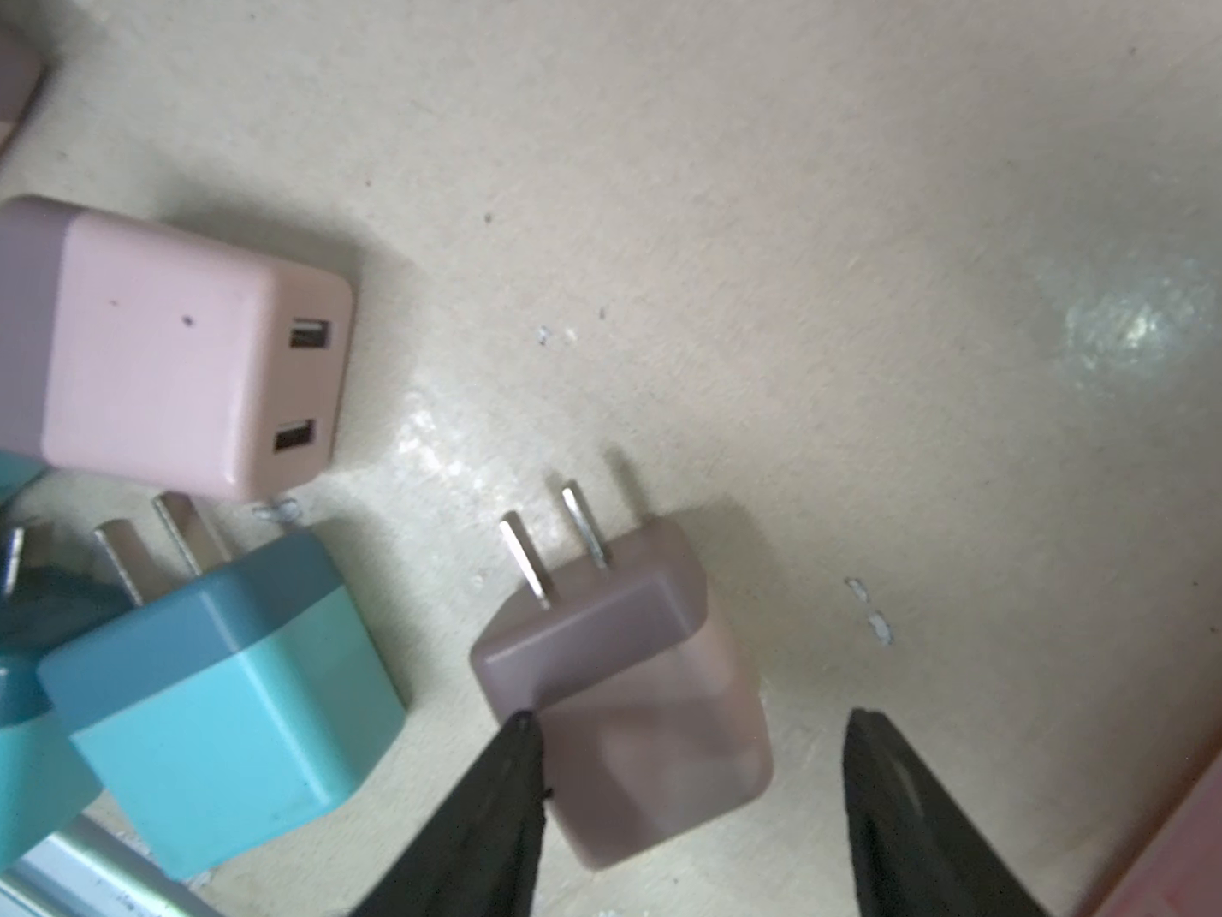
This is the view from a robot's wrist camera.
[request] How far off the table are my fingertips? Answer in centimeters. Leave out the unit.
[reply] 3.1
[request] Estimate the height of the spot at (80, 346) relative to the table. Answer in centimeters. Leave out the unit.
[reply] 2.7
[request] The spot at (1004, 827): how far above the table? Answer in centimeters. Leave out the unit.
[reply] 0.0
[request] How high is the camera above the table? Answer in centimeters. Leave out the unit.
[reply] 12.0
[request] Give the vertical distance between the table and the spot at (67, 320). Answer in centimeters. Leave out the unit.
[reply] 2.7
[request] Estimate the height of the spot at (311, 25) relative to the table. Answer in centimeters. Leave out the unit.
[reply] 0.0
